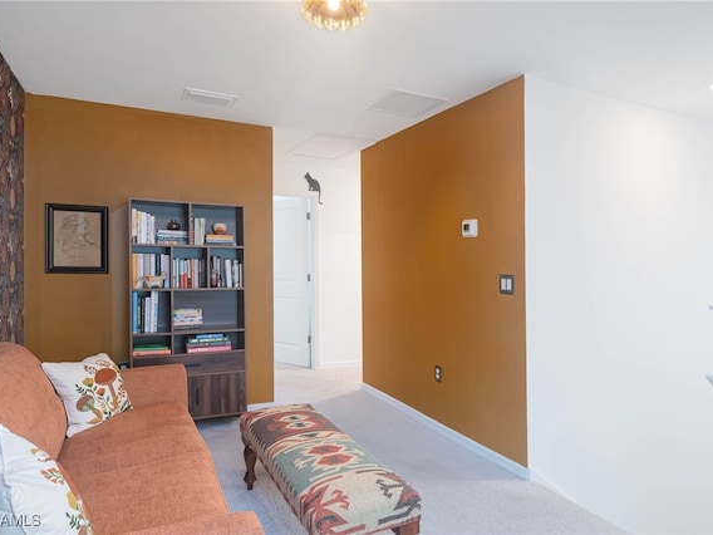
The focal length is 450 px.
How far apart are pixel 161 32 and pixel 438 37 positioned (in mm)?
1422

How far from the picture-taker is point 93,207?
10.8ft

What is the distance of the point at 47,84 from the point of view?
9.74 feet

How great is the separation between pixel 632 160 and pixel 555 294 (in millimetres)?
1268

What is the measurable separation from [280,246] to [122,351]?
2.82 metres

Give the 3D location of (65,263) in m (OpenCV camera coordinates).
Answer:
(-2.08, -0.03, 3.22)

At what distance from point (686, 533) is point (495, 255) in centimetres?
264

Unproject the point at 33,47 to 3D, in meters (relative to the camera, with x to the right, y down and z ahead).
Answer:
(-1.75, -1.20, 2.44)

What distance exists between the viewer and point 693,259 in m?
3.68

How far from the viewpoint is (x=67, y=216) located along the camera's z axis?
3229 mm

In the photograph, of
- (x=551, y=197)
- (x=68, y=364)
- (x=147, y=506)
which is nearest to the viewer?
(x=147, y=506)

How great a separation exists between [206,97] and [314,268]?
2742 millimetres

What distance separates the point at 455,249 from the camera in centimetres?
340

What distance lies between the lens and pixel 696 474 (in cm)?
352

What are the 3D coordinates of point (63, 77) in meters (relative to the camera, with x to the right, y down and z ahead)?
(-1.85, -1.20, 2.85)

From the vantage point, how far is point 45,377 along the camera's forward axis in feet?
7.11

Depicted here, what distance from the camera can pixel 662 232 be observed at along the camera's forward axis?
3.46m

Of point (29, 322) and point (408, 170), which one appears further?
point (408, 170)

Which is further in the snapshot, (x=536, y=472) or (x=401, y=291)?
(x=401, y=291)

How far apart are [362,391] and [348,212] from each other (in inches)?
89.9

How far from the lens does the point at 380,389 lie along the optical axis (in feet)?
14.4

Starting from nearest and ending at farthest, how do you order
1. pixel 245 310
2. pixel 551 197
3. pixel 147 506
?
pixel 147 506 < pixel 551 197 < pixel 245 310
